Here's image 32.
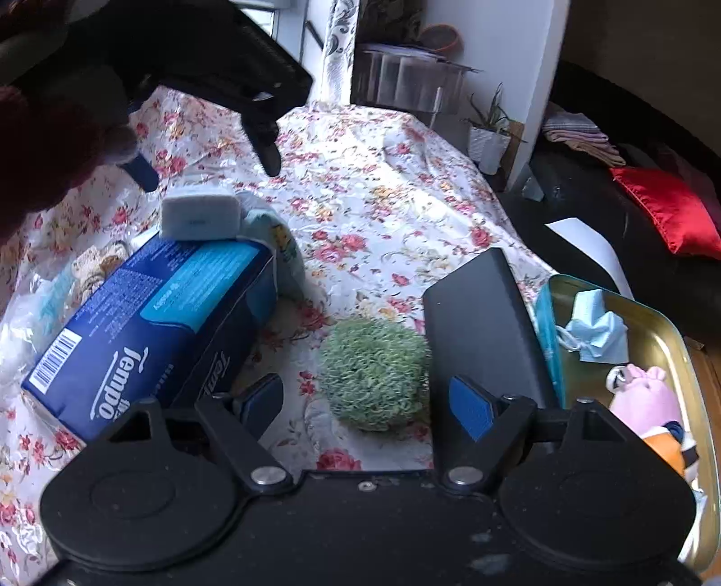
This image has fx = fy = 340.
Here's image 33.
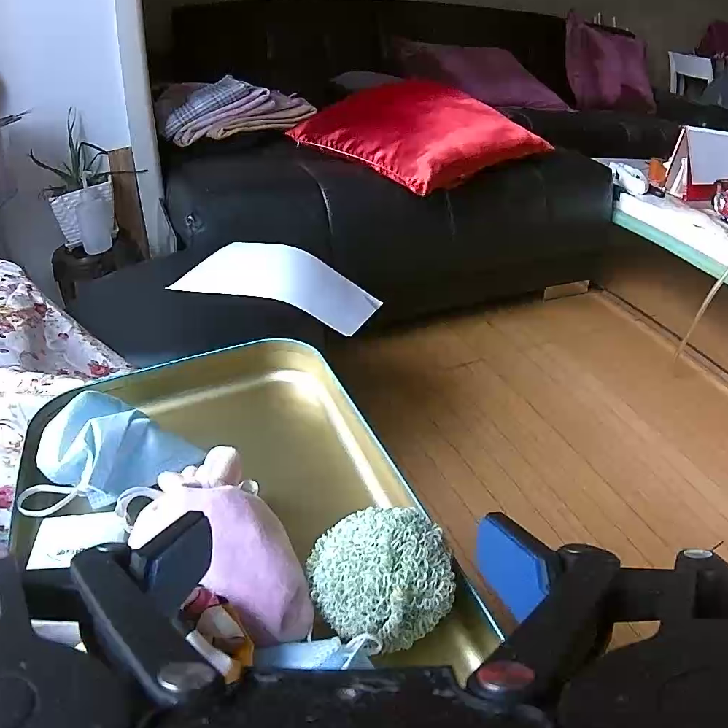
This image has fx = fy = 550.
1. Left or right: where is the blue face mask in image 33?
Left.
